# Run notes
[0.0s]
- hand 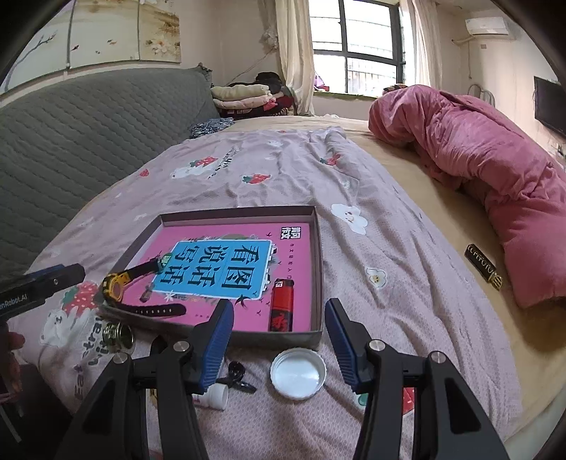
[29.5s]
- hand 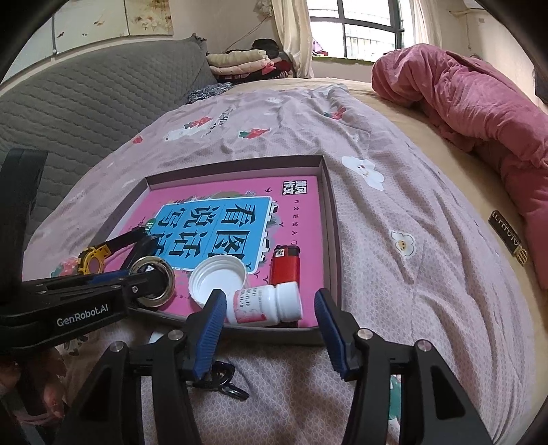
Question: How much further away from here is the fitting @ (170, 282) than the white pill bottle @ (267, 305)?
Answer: about 4.1 centimeters

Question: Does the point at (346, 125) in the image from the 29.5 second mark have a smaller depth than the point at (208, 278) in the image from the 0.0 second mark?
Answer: no

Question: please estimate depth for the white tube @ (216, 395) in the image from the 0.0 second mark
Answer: about 14.1 centimeters

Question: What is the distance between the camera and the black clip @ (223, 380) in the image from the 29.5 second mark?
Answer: about 12.0 centimeters

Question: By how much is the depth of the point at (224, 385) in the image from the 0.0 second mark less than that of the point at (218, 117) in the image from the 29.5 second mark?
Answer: 40.8 centimeters

